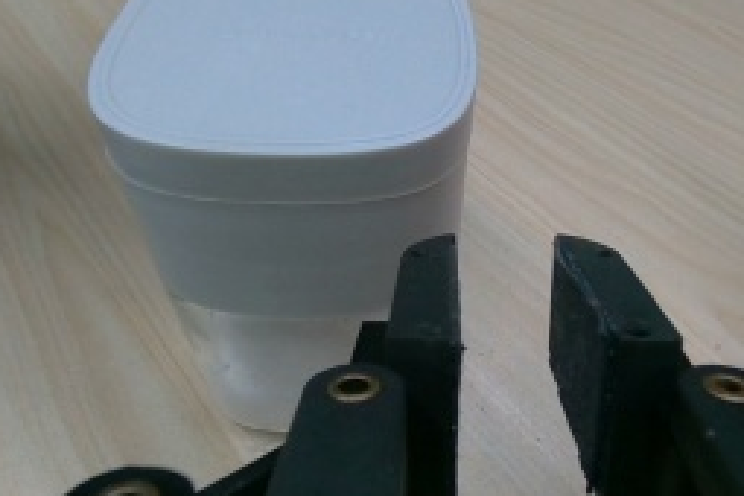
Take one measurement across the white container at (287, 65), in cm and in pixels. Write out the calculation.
Actual size ≈ 7.0 cm
Edges: (143, 228), (474, 80)
Apparent size = √((474 - 143)² + (228 - 80)²) = 363 px
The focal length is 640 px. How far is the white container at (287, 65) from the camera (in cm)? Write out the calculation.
Depth = focal length · actual size / apparent size = 640 · 7.0 / 363 = 12.3 cm
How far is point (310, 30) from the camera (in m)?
0.132
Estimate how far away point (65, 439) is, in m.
0.187
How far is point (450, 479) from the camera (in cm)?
7.8
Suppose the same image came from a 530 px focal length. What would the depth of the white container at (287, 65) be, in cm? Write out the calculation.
Depth = focal length · actual size / apparent size = 530 · 7.0 / 363 = 10.2 cm
